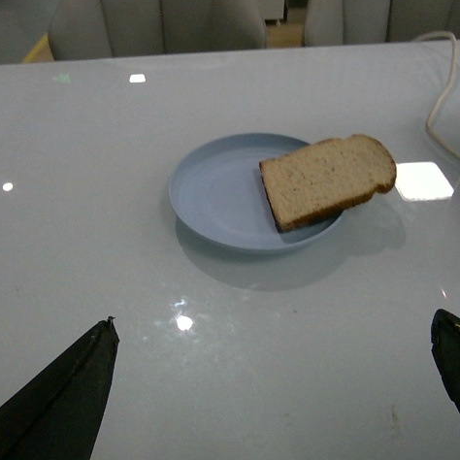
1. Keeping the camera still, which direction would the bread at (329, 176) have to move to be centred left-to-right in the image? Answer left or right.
left
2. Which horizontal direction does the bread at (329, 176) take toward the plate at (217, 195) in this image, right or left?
left
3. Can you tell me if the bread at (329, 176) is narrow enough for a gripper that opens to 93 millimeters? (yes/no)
no
